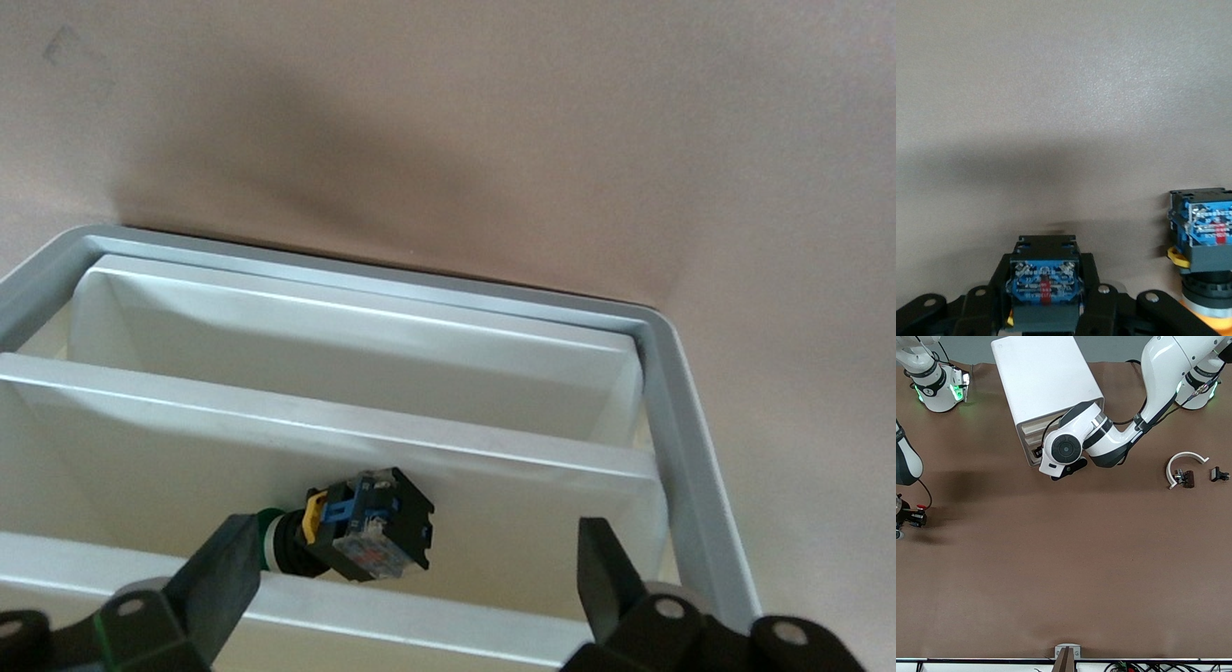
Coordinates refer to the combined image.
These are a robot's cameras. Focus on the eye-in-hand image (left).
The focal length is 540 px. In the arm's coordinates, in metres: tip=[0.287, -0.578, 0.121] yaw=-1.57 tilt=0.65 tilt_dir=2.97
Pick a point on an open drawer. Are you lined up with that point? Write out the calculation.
Open drawer: pixel (364, 419)
Spot straight below the gripper: (437, 435)
Gap right in the picture ≈ -0.027 m
Gap up in the picture ≈ 0.003 m
Picture right, in the arm's axes = (cos(yaw), sin(yaw)) = (cos(-1.57), sin(-1.57)) = (0.001, -1.000)
Picture up, in the arm's axes = (-sin(yaw), cos(yaw)) = (1.000, 0.001)
Move = gap right · picture right + gap up · picture up = -0.027 · (0.001, -1.000) + 0.003 · (1.000, 0.001) = (0.003, 0.027) m
Target = tip + move = (0.287, -0.578) + (0.003, 0.027) = (0.290, -0.551) m
Length of the move = √(0.003² + 0.027²) = 0.027 m
Lined up (within 0.02 m)? 0.027 ≥ 0.02, so no
